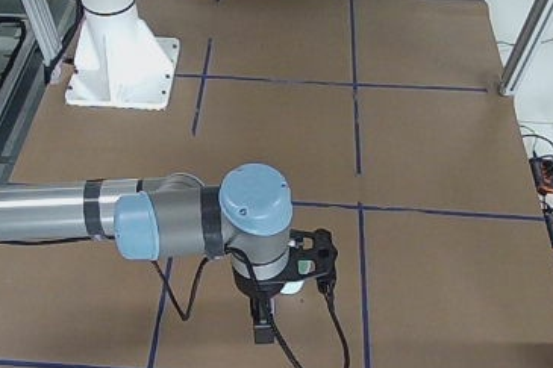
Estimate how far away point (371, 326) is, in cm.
107.5
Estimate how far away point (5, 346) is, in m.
1.054
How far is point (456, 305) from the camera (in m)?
1.102
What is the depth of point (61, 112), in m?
1.402
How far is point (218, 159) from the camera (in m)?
1.321
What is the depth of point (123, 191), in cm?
72.6
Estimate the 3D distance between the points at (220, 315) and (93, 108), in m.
0.659
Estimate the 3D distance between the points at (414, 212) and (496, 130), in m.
0.343
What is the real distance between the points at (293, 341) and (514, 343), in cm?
41.8
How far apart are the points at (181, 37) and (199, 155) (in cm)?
43.9
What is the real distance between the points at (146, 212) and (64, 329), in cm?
57.8
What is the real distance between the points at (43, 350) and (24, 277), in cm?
16.9
